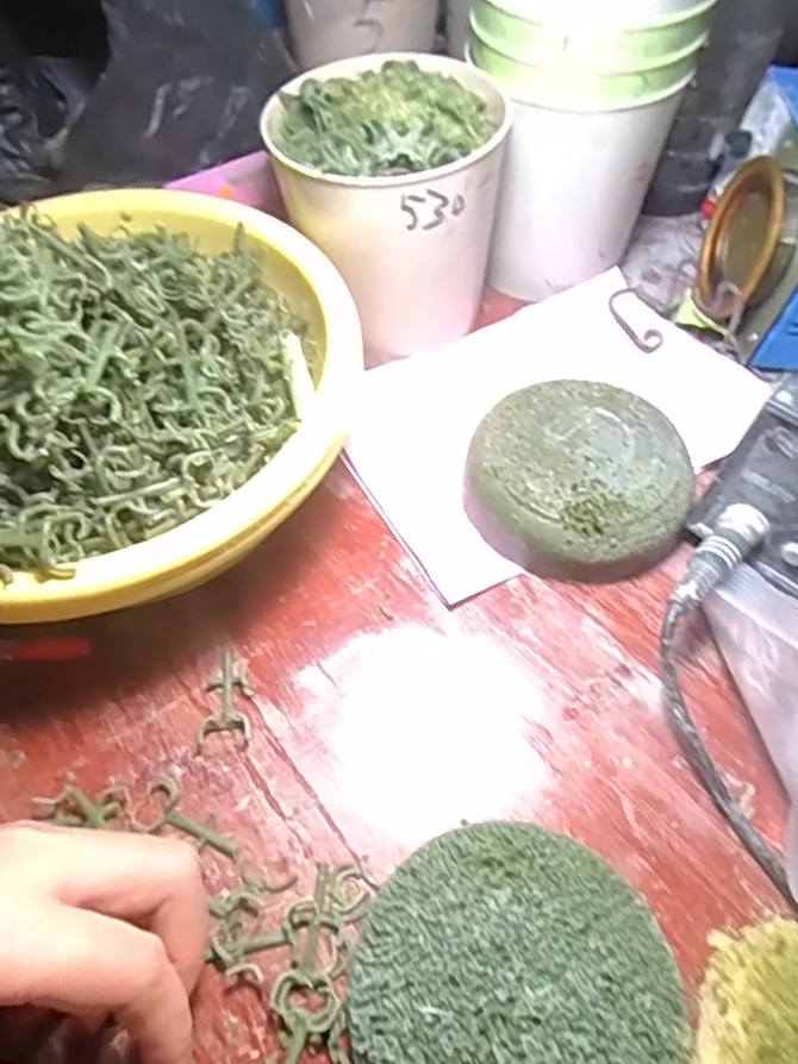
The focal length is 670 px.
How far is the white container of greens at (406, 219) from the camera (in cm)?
35.1
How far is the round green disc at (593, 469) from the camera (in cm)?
32.2
